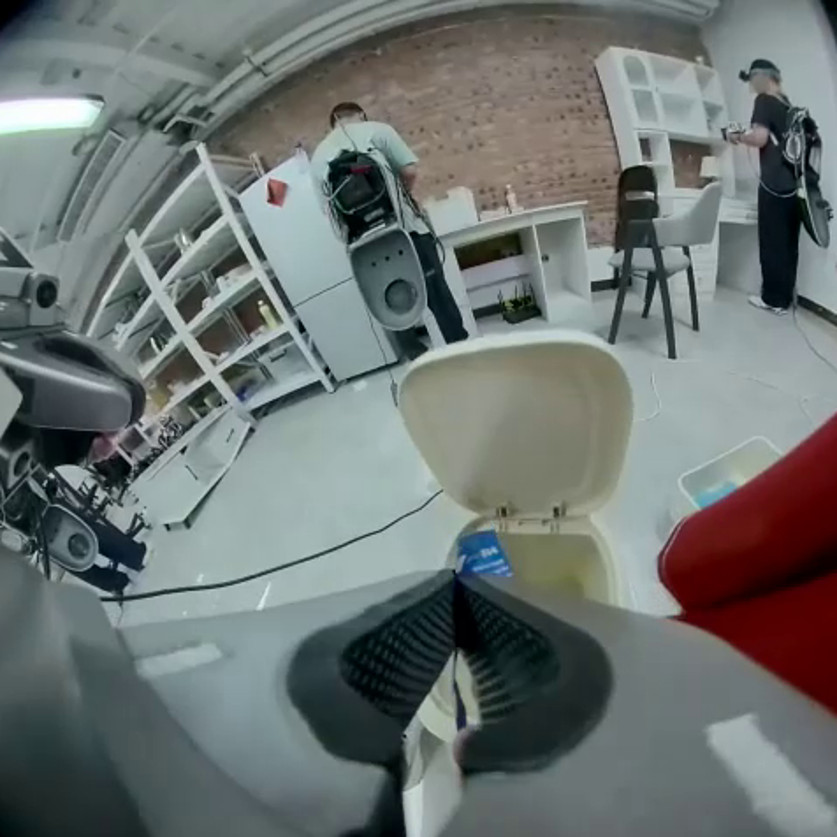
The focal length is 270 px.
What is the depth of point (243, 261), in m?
1.69
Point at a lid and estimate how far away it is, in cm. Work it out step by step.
Location: (521, 422)
Endpoints: (408, 429), (631, 420)
Size in pixels = sqrt((631 - 408)**2 + (429 - 420)**2) = 223 px
True size ~ 18.4 cm
Depth = focal length * true size / size in pixels = 270 * 18.4 / 223 = 22.3 cm
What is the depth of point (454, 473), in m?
0.29
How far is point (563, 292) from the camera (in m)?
1.83
